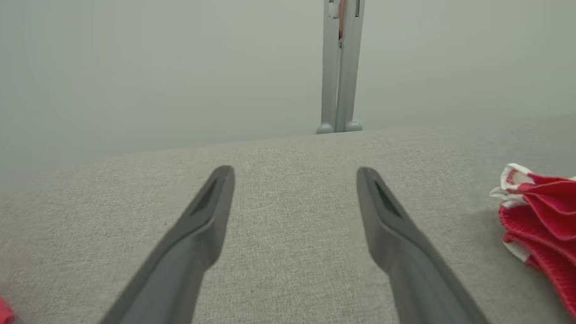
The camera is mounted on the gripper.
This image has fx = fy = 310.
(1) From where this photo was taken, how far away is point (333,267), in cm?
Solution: ~20.8 cm.
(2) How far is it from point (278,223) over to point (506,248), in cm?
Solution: ~16.7 cm.
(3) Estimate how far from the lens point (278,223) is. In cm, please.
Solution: ~24.5 cm.
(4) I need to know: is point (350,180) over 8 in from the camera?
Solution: Yes.
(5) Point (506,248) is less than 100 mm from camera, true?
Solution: No.
